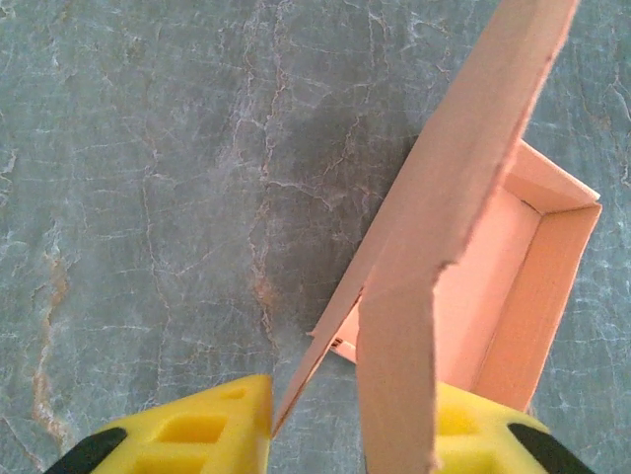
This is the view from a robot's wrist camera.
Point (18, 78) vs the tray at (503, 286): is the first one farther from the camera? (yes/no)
No.
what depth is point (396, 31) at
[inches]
Roughly 10.4 in.
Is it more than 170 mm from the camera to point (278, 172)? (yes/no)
Yes.
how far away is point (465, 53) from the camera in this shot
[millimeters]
Roughly 273 mm.
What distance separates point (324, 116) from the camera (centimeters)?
Roughly 23.8 cm.
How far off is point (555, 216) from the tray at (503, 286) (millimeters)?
Roughly 57 mm.
